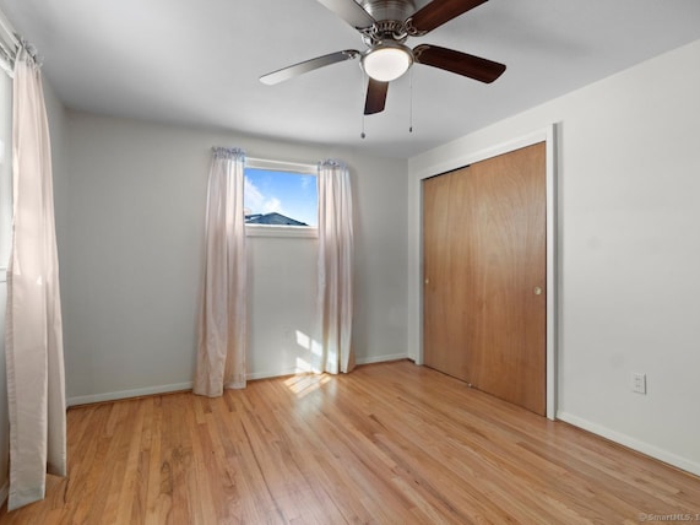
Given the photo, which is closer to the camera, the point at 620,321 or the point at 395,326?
the point at 620,321

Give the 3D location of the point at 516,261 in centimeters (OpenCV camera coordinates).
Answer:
(136, -1, 295)

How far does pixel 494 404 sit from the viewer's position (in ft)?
9.70

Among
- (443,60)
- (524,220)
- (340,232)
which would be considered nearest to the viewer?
(443,60)

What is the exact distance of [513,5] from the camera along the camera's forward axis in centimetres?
167

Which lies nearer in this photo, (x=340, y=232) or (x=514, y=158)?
(x=514, y=158)

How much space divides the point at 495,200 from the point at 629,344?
1.45 m

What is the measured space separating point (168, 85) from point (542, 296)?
3.07 m

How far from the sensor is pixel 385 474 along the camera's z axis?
1969mm

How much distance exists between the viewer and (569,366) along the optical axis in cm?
259

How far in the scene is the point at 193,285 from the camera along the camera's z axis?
3.26 meters

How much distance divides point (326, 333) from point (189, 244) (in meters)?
1.57

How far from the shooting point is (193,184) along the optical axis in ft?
10.7

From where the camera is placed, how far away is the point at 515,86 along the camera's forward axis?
2.47m

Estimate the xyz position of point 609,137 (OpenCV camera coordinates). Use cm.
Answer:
(168, -81, 234)

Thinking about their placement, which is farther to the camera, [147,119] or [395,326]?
[395,326]

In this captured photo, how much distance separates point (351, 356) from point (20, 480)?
2615 mm

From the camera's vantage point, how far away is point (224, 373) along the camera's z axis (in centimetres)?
326

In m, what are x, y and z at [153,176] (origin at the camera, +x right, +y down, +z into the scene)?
(-1.69, -0.75, 3.12)

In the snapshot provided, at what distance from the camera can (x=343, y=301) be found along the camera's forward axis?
3758 mm

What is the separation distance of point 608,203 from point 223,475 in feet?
9.36

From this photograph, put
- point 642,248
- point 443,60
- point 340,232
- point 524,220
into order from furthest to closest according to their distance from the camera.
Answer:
point 340,232
point 524,220
point 642,248
point 443,60

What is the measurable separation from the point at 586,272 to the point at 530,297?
0.46m
